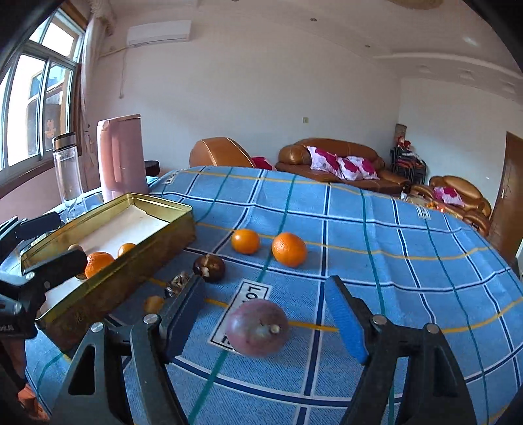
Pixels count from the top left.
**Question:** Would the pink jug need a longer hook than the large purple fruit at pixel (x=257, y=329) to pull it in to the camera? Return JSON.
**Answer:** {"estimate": "yes"}

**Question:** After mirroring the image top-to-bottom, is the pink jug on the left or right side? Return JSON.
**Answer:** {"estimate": "left"}

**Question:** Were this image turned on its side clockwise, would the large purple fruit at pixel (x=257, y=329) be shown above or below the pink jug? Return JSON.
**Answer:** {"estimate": "below"}

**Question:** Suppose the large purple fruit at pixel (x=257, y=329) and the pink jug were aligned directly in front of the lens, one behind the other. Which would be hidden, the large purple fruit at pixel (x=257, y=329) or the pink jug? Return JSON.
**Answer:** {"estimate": "the pink jug"}

